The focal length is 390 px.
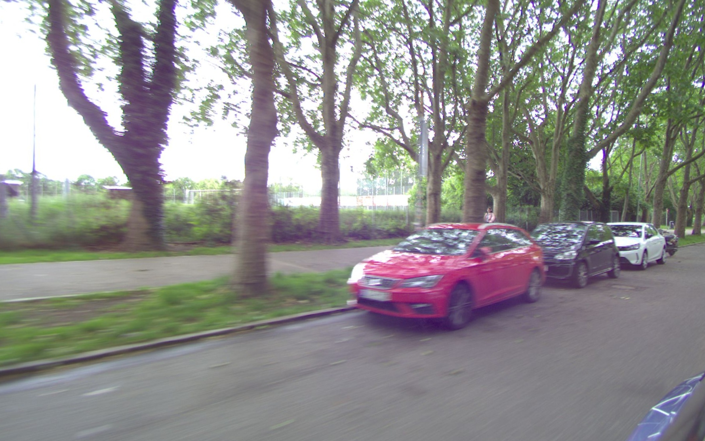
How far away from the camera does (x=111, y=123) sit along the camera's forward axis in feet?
37.5

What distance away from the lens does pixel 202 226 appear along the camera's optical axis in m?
14.7

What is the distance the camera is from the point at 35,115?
12.6 meters

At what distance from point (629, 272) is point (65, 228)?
16.4 metres

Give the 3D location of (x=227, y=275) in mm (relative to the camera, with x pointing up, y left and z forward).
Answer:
(-1021, 2396, 7536)

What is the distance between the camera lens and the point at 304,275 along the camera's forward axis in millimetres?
8884

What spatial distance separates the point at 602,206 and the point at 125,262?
145 ft

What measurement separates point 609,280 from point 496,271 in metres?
5.45

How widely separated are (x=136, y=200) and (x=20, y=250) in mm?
3120

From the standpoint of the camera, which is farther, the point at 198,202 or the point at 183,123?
the point at 183,123

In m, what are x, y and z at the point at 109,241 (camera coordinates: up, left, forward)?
(-0.65, 7.94, 12.77)

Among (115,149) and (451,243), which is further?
(115,149)

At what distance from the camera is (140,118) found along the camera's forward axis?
12009 millimetres

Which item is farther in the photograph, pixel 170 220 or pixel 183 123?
pixel 183 123

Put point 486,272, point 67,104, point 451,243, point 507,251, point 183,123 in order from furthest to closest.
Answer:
point 183,123 > point 67,104 > point 451,243 > point 507,251 > point 486,272

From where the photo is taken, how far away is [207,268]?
9.73m

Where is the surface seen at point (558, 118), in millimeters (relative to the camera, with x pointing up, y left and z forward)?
(7739, -16280, 31075)

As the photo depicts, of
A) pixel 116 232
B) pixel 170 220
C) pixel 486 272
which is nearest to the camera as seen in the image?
pixel 486 272

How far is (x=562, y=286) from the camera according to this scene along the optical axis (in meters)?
8.75

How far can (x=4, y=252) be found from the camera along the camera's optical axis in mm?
10537

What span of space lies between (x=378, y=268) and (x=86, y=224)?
35.6 feet

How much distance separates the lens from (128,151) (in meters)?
11.6

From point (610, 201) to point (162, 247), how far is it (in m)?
42.9
